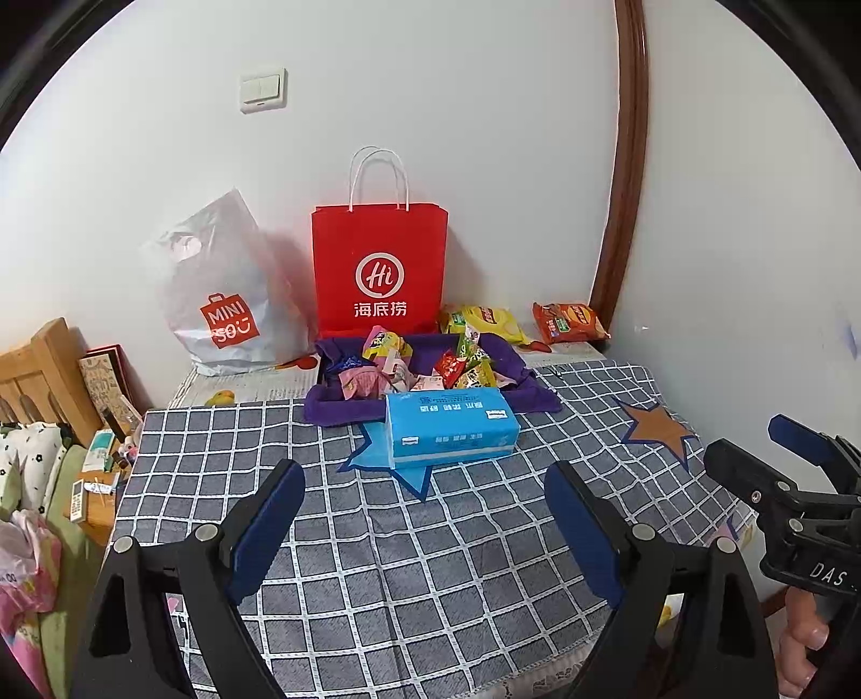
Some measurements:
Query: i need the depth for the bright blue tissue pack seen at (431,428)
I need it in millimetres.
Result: Approx. 371 mm.
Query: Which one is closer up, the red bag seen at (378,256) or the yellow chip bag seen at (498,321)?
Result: The red bag.
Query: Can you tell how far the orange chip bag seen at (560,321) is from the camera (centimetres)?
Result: Approx. 71.8 cm.
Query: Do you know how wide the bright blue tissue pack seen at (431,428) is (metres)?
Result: Approx. 0.091 m.
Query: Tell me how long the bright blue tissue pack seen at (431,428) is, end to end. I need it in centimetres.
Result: Approx. 15.5 cm.
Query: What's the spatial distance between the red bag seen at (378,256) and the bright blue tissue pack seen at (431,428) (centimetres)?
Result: Approx. 31.7 cm.
